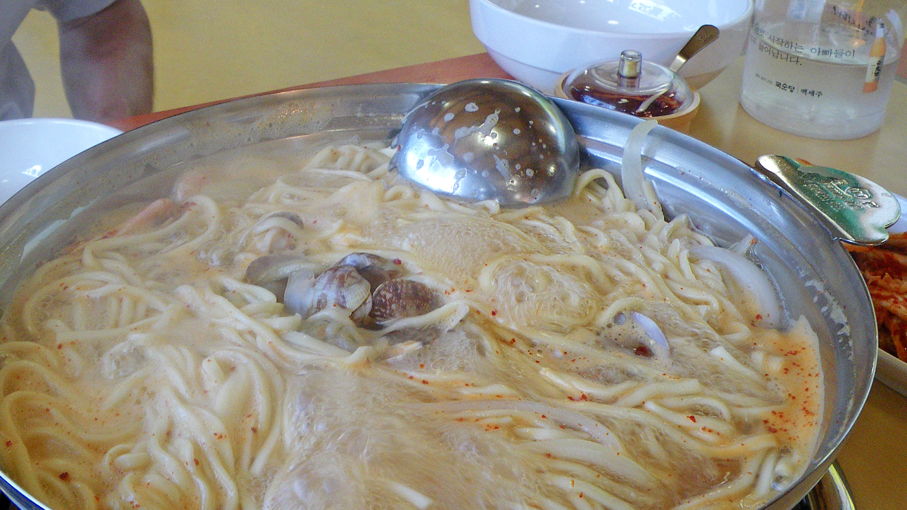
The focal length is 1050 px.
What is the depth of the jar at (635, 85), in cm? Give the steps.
Edge pixels: (563, 73), (697, 110)
Physical span ≈ 8.2 cm
Span in the image = √((697 - 563)² + (110 - 73)²) = 139 px
Depth = focal length · physical span / span in the image = 1050 · 8.2 / 139 = 61.9 cm
